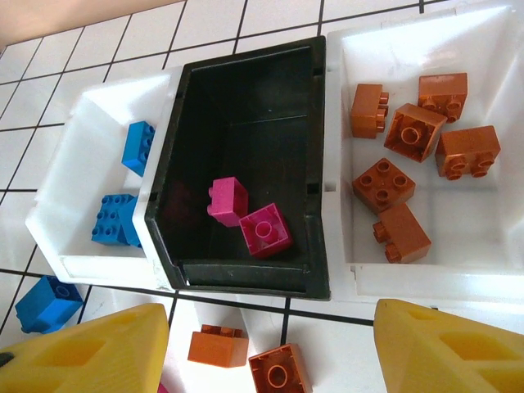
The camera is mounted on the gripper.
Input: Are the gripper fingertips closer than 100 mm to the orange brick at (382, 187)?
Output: No
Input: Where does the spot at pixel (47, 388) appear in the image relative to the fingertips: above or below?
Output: The spot at pixel (47, 388) appears below the fingertips in the image.
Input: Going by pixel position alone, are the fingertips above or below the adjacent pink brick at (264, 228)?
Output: The fingertips appear below the adjacent pink brick at (264, 228) in the picture.
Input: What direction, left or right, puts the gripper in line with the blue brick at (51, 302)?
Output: From what I can see, left.
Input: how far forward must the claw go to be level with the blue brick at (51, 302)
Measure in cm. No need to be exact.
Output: It's 14 cm.
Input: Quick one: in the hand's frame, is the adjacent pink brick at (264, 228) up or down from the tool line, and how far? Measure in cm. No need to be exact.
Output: The gripper should go 6 cm down.
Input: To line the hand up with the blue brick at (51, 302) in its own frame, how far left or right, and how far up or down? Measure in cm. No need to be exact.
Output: It's 19 cm left and 13 cm down in the gripper's frame.
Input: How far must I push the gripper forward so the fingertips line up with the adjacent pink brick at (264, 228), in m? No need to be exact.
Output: About 0.15 m.
